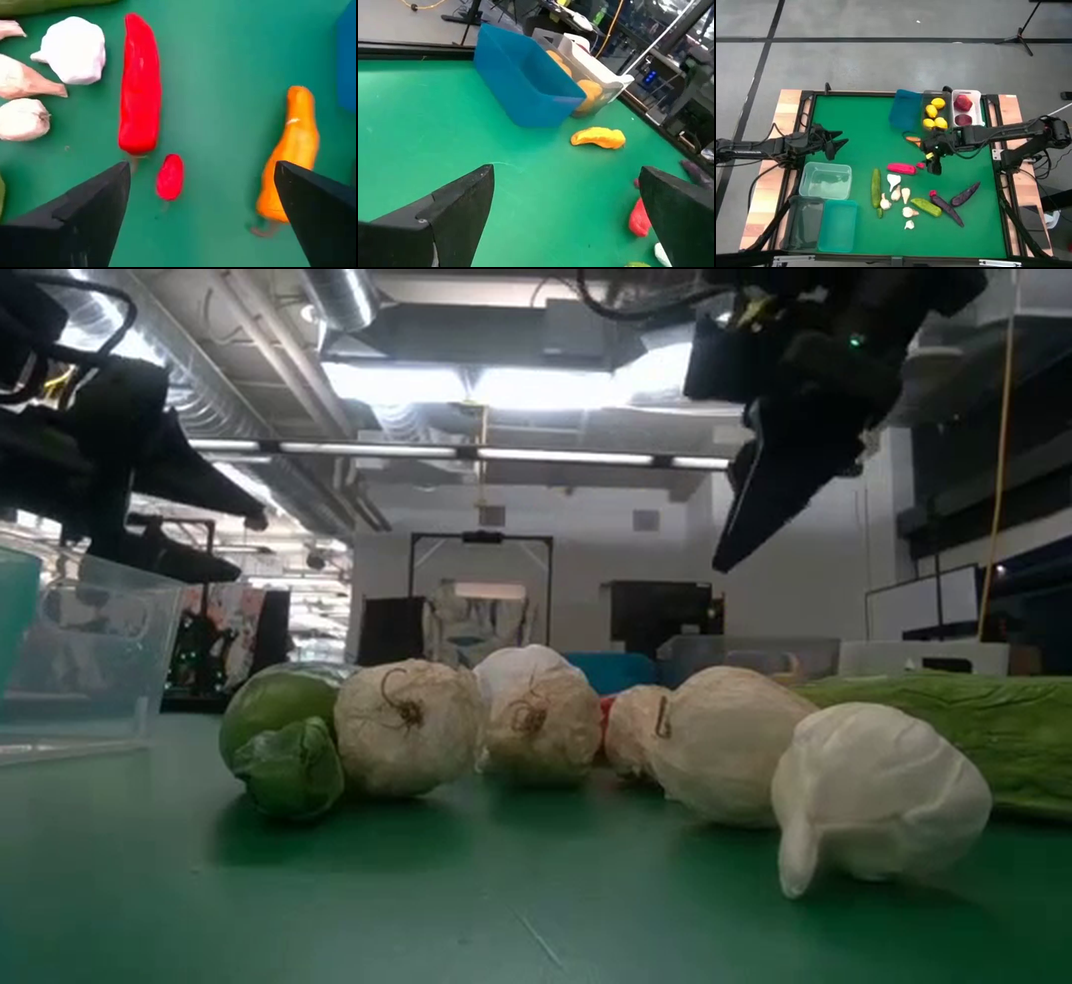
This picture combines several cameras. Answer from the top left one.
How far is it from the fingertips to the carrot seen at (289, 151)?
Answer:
12.4 centimetres.
